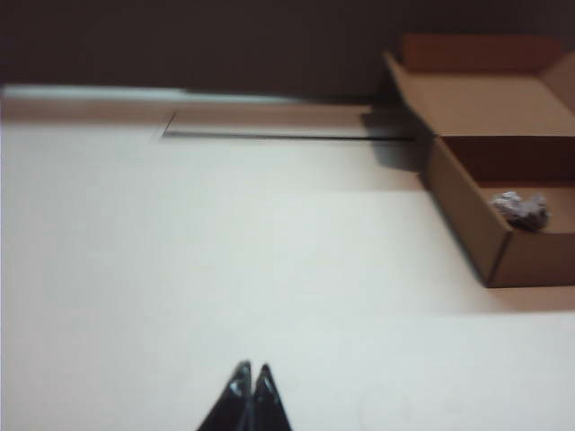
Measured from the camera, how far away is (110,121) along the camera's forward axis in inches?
25.27

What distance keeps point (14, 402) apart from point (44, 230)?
0.20 metres

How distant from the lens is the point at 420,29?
0.63m

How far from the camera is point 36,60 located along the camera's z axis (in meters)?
0.66

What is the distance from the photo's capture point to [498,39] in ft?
2.02

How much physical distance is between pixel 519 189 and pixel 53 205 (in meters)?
0.55

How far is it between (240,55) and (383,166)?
301 mm

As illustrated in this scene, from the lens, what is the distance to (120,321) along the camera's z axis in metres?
0.33

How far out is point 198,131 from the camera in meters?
0.62

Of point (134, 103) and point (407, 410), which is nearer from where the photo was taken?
point (407, 410)

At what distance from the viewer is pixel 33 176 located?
1.665 feet

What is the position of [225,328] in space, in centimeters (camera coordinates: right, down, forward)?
(-5.5, 9.0, 32.7)

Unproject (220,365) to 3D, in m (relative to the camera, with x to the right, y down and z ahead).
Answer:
(-0.055, 0.109, 0.301)

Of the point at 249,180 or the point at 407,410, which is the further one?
the point at 249,180

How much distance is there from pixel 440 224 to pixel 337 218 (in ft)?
0.37

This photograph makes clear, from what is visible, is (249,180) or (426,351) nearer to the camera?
(426,351)

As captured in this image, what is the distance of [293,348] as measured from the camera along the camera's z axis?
31.2cm
